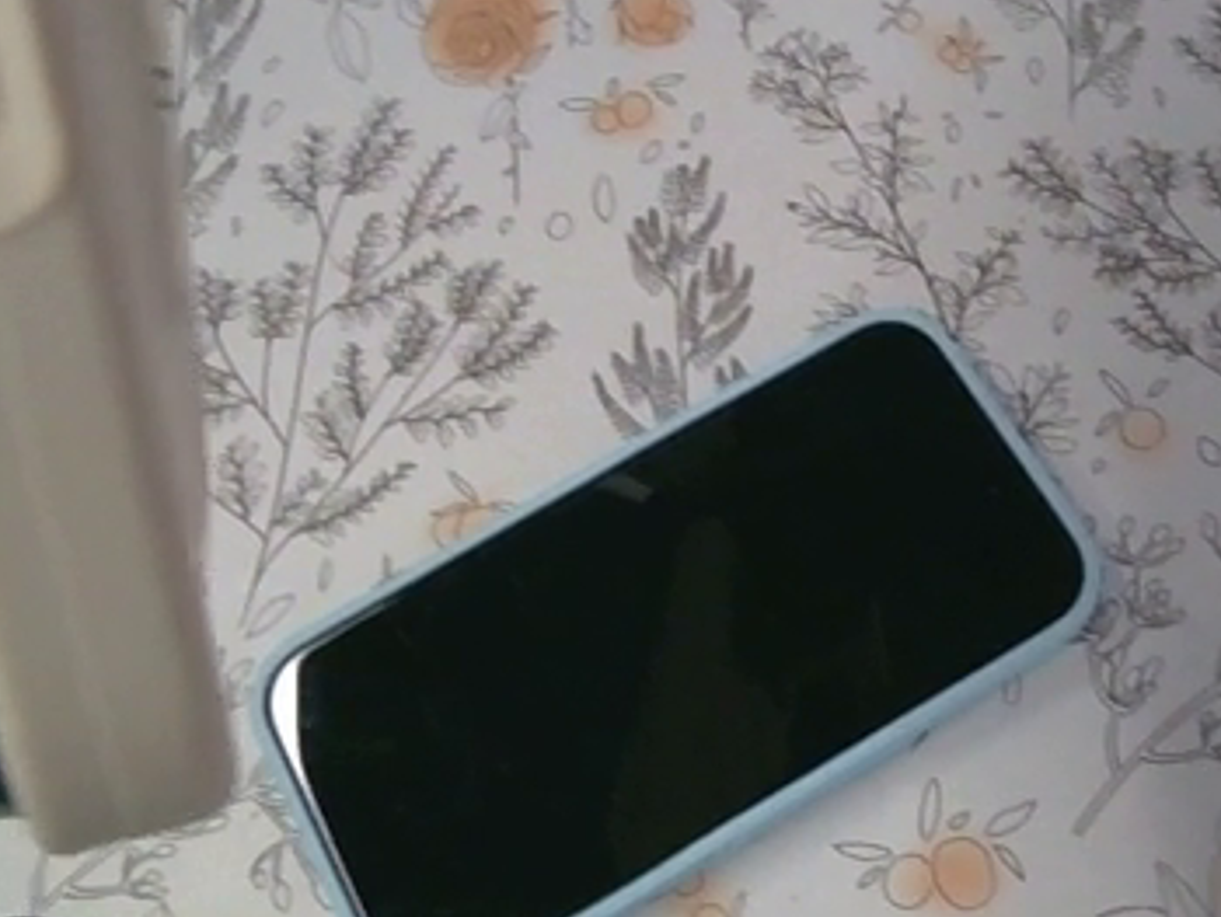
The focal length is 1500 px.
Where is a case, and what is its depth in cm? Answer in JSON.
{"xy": [1055, 632], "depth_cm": 27.1}
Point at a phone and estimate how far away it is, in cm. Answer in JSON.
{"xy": [811, 570], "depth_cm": 28.0}
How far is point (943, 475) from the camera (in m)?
0.28
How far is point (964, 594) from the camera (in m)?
0.28
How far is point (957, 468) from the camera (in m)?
0.28
